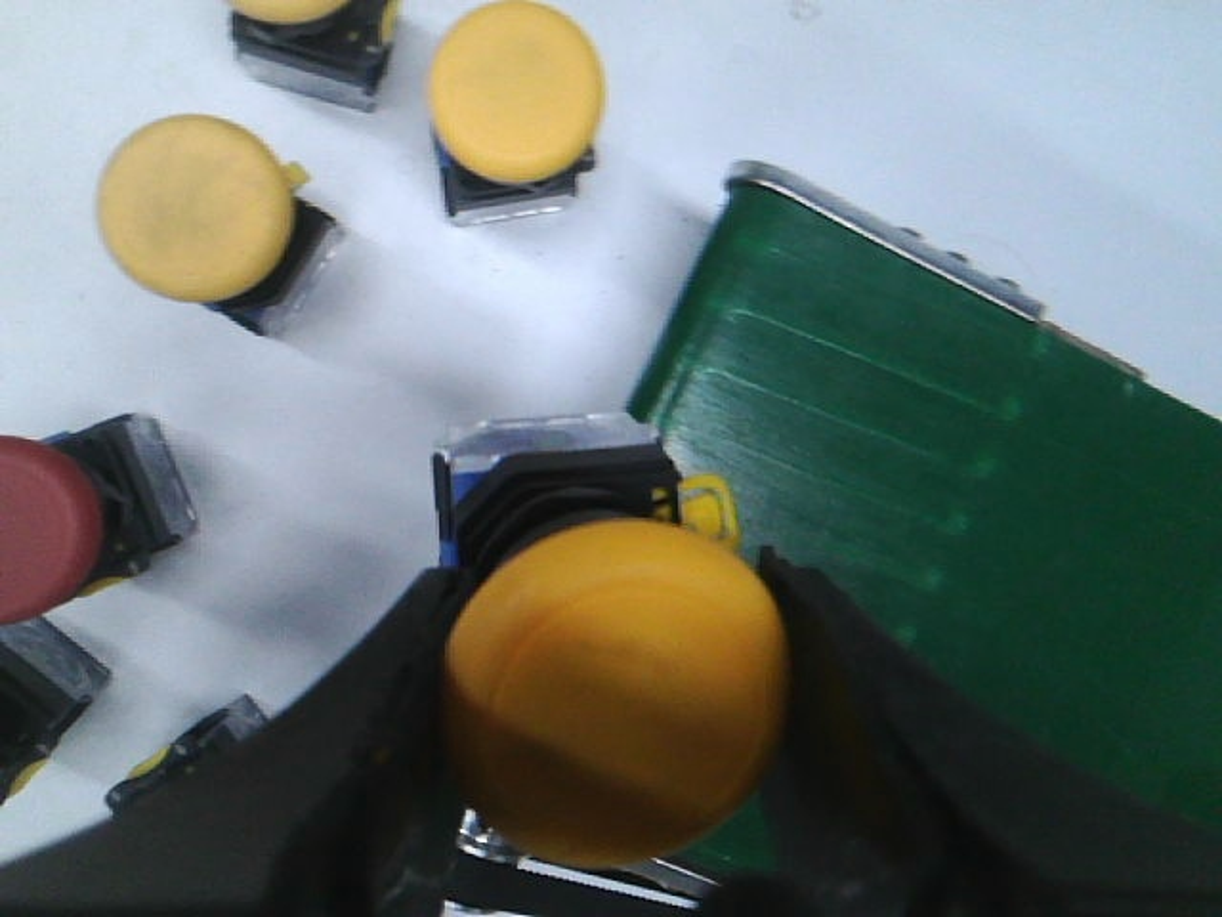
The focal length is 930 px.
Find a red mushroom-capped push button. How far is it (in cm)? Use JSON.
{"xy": [52, 533], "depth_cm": 19.0}
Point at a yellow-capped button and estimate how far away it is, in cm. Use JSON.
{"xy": [516, 81], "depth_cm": 20.1}
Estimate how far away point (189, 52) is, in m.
0.26
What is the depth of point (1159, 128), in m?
0.31
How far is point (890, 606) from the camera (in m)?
0.22
